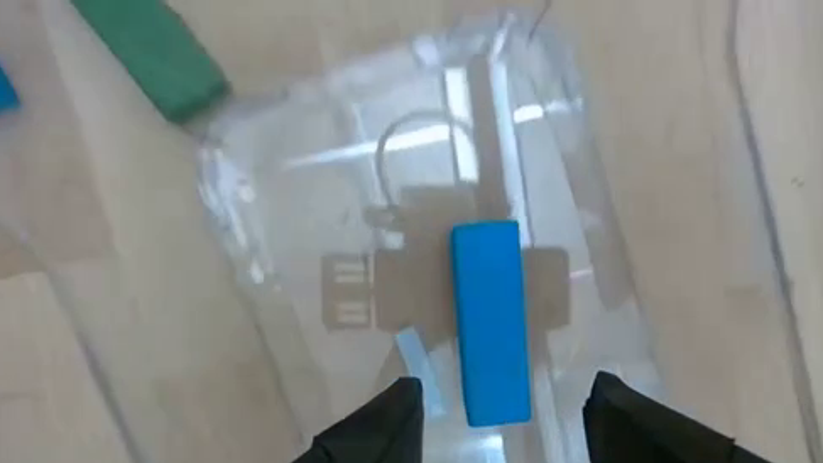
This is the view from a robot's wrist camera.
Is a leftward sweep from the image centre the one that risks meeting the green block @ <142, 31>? Yes.
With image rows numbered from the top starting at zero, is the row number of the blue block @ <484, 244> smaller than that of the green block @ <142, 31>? No.
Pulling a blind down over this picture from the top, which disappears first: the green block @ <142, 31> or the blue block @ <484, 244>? The green block.
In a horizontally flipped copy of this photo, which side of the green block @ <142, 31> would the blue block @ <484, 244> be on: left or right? Left.
